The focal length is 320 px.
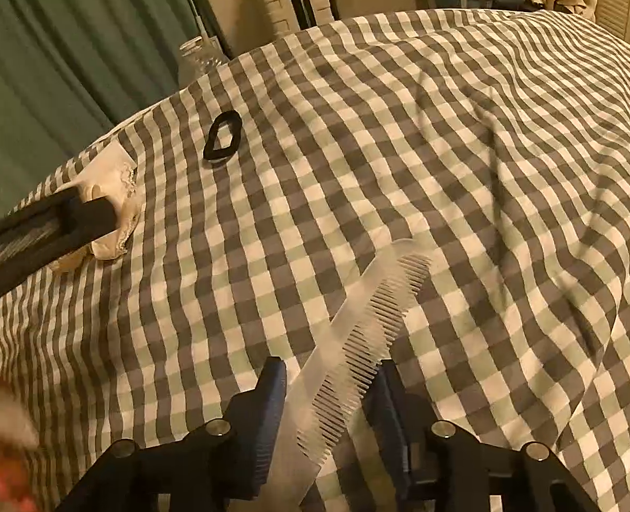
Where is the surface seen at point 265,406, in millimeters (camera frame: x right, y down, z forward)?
(-15, 43, 85)

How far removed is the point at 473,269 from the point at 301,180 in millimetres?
97

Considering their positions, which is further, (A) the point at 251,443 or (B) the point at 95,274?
(B) the point at 95,274

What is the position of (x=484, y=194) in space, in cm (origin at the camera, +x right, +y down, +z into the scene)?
(8.2, -3.1, 14.0)

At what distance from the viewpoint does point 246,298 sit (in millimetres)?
143

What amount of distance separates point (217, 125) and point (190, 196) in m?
0.060

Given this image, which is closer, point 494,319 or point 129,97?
point 494,319

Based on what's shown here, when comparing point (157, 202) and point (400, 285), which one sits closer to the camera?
point (400, 285)

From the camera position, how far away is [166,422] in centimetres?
12.3

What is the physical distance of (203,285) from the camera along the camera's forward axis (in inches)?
6.01

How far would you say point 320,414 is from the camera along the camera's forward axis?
10.8 cm

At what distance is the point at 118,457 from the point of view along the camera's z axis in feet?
0.184

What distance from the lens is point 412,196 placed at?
0.151 m

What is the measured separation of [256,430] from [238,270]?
8.8cm

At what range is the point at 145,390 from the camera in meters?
0.134

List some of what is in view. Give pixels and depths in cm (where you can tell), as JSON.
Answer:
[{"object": "hair tie", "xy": [222, 143]}, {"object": "clear plastic comb", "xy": [373, 310]}, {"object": "checked bedspread", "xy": [488, 168], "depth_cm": 14.4}]

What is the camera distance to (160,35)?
1314 millimetres

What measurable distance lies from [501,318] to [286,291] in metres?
0.091
